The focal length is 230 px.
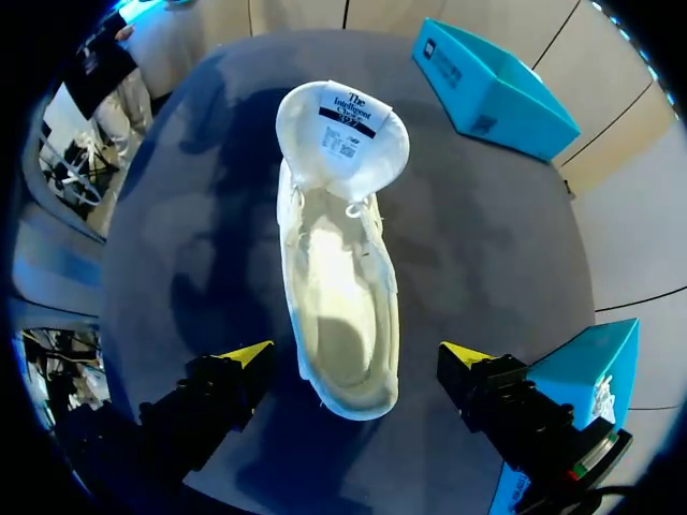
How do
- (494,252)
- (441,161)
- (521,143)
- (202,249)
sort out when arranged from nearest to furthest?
1. (202,249)
2. (494,252)
3. (441,161)
4. (521,143)

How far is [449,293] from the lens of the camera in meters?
0.253

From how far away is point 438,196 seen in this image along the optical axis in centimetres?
28.5

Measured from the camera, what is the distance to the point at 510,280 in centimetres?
27.0

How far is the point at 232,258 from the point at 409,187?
0.780ft

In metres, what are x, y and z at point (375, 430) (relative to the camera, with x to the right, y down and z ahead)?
(0.019, 0.187, 0.203)

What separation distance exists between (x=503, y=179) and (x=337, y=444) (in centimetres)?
46.7

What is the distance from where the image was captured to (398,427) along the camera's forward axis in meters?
0.206

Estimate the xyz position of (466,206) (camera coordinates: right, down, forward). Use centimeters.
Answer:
(15.4, -8.2, 28.9)

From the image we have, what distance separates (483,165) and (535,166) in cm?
18.9

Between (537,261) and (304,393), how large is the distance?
387mm

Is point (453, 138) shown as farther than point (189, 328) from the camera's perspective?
Yes

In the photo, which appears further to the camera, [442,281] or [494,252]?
[494,252]

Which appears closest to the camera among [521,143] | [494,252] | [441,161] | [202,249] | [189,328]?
[189,328]

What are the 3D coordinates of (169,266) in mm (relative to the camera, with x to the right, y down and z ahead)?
(-242, 3, 215)

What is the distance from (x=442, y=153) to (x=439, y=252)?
6.70 inches

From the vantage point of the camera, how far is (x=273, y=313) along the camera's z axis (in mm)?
222

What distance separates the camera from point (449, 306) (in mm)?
249

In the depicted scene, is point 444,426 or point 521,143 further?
point 521,143

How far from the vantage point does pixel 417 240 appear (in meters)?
0.264

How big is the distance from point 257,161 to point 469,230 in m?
0.305

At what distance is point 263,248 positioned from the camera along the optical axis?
0.781ft

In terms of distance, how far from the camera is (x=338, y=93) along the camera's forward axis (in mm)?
90
